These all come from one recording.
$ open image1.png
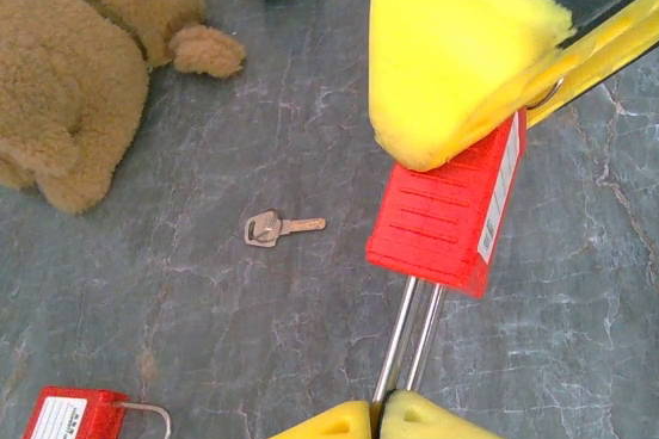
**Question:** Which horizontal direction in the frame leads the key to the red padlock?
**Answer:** Left.

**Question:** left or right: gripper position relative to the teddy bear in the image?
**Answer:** Right.

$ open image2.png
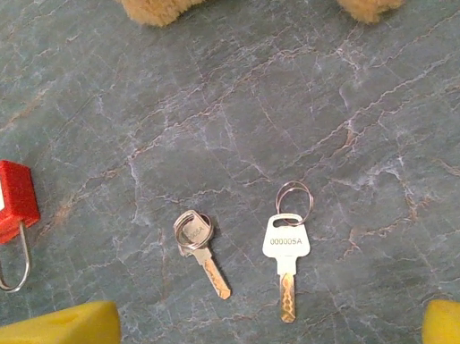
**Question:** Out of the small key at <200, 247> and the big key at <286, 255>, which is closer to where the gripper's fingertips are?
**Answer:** The big key.

